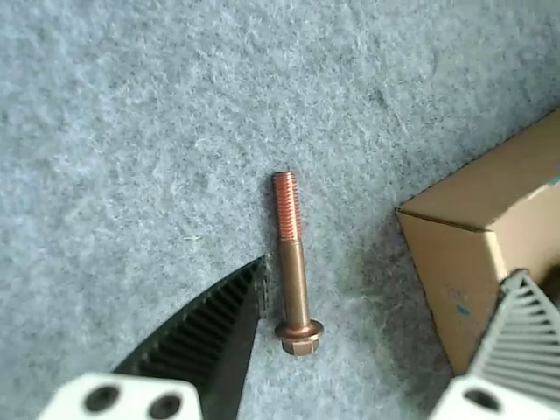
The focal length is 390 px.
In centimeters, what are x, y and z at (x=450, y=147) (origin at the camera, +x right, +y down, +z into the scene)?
(8.3, -3.0, 19.3)

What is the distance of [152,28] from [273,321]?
0.121m

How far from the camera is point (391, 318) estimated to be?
192 mm

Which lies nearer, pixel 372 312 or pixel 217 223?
pixel 217 223

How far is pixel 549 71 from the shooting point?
214 mm

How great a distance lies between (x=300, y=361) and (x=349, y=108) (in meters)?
0.113

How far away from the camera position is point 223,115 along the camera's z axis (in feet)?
0.488

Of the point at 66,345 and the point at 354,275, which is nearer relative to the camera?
the point at 66,345

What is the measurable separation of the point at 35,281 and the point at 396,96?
6.30 inches

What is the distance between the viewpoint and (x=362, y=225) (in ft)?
0.587

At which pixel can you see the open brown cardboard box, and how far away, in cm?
(472, 254), 15.1 cm

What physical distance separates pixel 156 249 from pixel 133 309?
0.92 inches

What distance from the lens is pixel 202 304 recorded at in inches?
4.16

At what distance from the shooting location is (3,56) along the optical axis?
0.121 meters

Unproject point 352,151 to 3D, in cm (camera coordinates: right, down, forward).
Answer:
(3.1, -2.5, 17.2)

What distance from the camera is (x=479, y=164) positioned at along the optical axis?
0.186 metres

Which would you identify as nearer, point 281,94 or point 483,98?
point 281,94

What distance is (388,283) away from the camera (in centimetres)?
18.9
